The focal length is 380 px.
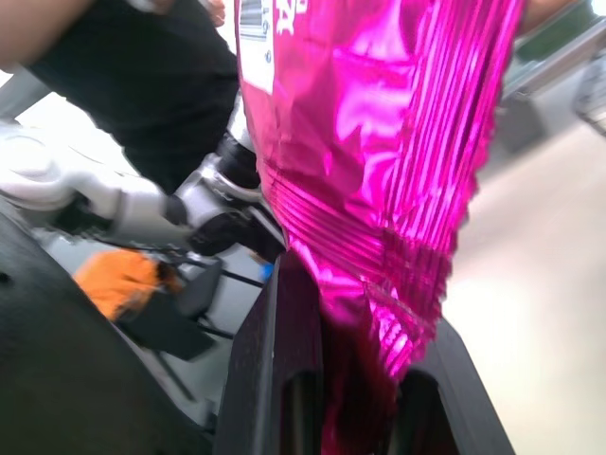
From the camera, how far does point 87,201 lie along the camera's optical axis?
1.065 ft

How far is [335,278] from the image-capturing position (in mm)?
66

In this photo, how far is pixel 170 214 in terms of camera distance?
0.36 meters

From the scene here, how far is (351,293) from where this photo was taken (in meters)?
0.06

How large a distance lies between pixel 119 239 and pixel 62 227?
5.0 centimetres

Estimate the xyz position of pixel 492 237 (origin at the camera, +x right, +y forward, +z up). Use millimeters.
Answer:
(178, 343, -10)

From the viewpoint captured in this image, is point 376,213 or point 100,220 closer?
point 376,213

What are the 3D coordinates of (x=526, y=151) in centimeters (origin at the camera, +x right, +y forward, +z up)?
(24.0, 39.1, 7.9)

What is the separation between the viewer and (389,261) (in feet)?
0.20

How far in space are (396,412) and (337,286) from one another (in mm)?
23

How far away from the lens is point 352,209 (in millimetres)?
63

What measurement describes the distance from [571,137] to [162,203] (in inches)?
15.84

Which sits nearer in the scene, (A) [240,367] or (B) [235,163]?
(A) [240,367]

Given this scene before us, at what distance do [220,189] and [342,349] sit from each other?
31.4cm

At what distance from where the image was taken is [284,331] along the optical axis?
60mm

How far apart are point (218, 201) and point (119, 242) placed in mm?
104

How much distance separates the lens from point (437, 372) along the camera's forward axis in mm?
60

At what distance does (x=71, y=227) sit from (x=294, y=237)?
0.33 metres

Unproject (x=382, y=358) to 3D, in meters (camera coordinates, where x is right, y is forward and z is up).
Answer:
(0.014, 0.062, -0.022)

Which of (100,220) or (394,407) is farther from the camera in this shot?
(100,220)

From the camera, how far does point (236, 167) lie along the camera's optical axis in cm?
35.0
